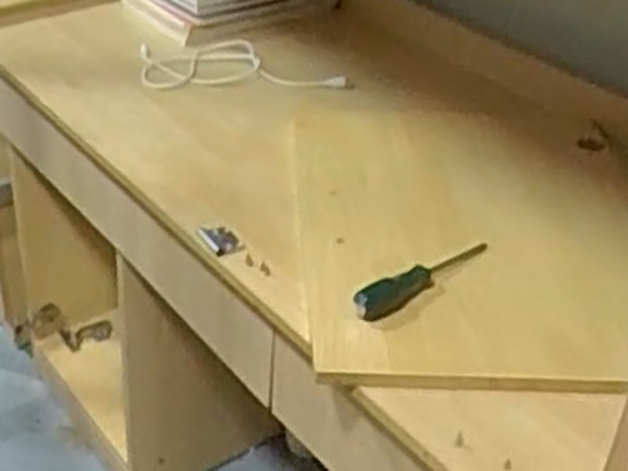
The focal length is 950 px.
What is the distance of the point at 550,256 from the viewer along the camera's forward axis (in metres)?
1.027

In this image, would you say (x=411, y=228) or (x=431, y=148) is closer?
(x=411, y=228)

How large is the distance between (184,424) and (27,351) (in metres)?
0.422

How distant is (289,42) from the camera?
1.462 metres

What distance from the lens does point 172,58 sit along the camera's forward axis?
136.2cm

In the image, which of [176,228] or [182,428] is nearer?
[176,228]

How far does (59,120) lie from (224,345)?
0.402 metres

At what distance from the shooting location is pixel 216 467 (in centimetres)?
163.9

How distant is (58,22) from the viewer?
4.887 feet

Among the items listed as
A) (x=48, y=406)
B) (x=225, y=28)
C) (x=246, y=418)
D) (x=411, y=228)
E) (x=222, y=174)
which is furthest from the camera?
(x=48, y=406)

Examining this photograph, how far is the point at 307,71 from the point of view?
1.373 metres

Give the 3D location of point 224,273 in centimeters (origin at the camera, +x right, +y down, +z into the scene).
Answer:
(-9.6, 4.0, 101.2)

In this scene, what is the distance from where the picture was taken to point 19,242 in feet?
5.604

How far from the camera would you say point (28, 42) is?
1437mm

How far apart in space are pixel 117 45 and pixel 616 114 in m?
0.719

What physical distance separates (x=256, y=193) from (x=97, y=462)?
748mm

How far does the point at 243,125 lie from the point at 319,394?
424mm

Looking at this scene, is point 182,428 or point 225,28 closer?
point 225,28

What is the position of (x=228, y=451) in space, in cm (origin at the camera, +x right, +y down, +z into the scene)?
(-14.1, 35.3, 156.6)

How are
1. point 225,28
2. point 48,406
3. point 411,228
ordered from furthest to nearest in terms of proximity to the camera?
1. point 48,406
2. point 225,28
3. point 411,228

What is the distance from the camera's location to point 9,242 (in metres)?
1.714

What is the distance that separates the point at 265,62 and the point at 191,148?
298mm

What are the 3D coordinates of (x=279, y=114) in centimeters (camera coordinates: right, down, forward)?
(-4.7, -16.2, 126.4)
